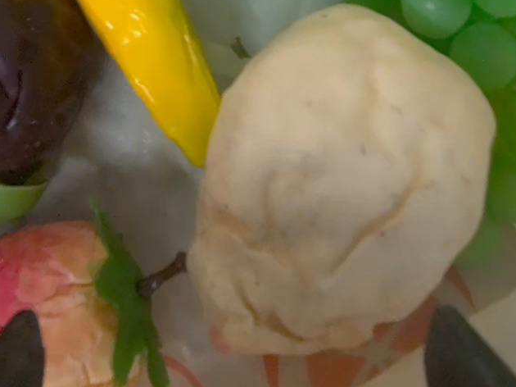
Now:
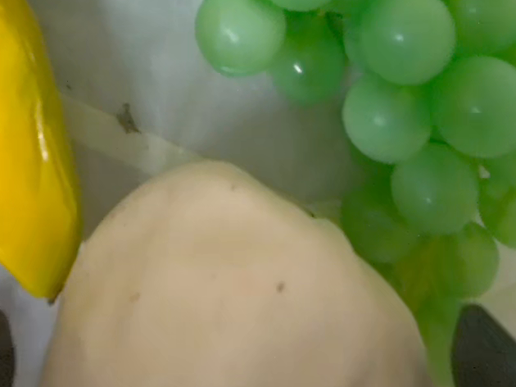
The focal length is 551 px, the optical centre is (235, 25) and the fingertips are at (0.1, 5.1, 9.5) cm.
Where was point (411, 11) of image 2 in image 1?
out of view
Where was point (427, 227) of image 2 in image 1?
[482, 86]
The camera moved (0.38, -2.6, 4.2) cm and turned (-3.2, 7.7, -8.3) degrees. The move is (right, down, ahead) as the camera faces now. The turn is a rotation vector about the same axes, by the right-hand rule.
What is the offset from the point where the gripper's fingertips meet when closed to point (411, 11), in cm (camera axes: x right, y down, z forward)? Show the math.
Match in image 1: out of view, so can't triangulate
Estimated depth: about 10.0 cm
Right of the camera = (x - centre x) * depth / focal length = (411 - 235) * 10.0 / 551 = 3.2 cm
Down from the camera = (y - centre y) * depth / focal length = (11 - 25) * 10.0 / 551 = -0.3 cm
From the fingertips = (right, down, depth) - fingertips = (3.2, -0.3, 10.0) - (0.1, 5.1, 9.5) = (3.1, -5.4, 0.5) cm
Between the fingers? no
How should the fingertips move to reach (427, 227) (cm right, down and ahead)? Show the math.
Match in image 1: (482, 86)
Lens distortion: small
With the camera's turn undone = (482, 86) rotated by (3.2, -7.7, 8.3) degrees = (388, 81)
Disparity in y = 81 - 227 = -146 px
Pixels from centre = 81 - 25 = 56 px
Depth = (focal length * move down - pixels from centre * move ahead) / disparity = (551 * (-2.6) - 56 * 4.2) / (-146) = (-1432.6 - 235.2) / (-146) = -1667.8 / (-146) = 11.4 cm
Right of the camera: about 4.0 cm
Down from the camera: about 3.9 cm
From the fingertips = (right, down, depth) - fingertips = (4.0, 3.9, 11.4) - (0.1, 5.1, 9.5) = (3.9, -1.2, 1.9) cm
Between the fingers? no
